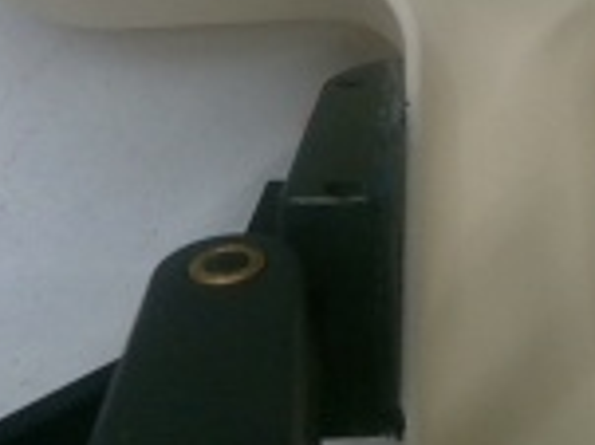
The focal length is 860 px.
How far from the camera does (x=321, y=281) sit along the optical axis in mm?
73

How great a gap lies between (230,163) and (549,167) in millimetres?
50

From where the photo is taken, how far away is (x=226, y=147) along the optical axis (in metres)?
0.132

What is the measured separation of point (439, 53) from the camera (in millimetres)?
108

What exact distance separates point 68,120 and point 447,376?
0.074m

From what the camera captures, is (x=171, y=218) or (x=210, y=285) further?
(x=171, y=218)

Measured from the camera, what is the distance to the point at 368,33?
0.118m

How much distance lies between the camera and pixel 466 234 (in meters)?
0.102

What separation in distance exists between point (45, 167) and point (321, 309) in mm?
78

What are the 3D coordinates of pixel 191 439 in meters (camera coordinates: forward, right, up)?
(0.053, -0.006, -0.013)

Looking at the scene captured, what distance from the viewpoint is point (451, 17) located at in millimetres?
109

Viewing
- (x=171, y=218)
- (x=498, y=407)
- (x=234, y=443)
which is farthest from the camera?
(x=171, y=218)

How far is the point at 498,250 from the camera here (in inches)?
3.94

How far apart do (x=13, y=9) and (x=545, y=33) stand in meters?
0.086

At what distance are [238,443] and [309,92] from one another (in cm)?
8.4

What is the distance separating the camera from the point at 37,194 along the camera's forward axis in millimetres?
138

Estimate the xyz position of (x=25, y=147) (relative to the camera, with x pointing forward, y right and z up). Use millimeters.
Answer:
(140, -40, 12)

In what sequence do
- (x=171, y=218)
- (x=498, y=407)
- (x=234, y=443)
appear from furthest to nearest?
(x=171, y=218)
(x=498, y=407)
(x=234, y=443)

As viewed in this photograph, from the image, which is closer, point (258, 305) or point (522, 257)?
point (258, 305)

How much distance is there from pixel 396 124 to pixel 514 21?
0.104ft

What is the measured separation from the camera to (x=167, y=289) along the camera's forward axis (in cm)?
6.7

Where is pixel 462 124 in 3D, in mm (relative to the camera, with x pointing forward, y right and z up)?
(104, 21, 12)
